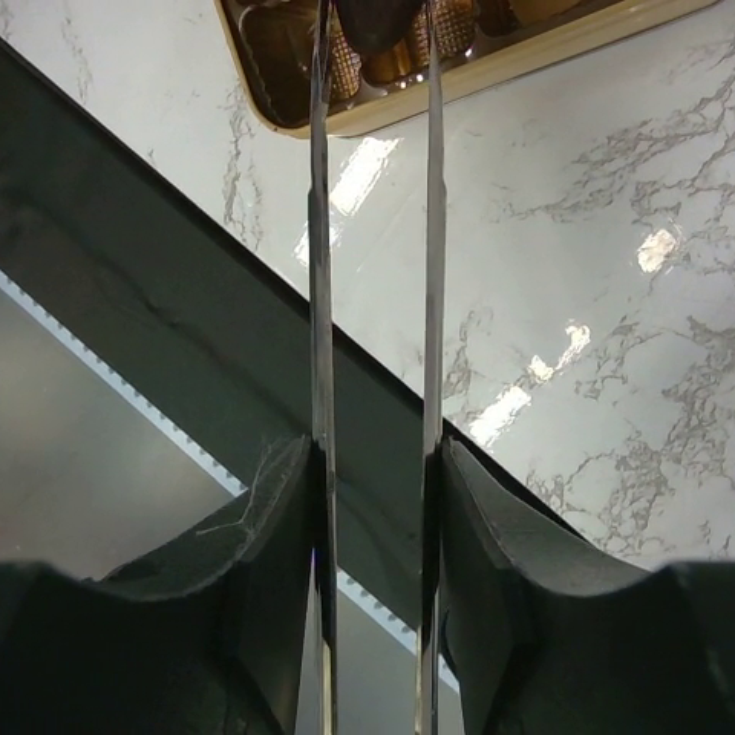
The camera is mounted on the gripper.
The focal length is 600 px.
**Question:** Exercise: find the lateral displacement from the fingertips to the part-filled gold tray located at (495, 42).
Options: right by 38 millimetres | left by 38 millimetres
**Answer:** right by 38 millimetres

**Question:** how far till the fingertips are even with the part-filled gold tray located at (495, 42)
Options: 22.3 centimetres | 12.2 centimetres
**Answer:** 12.2 centimetres

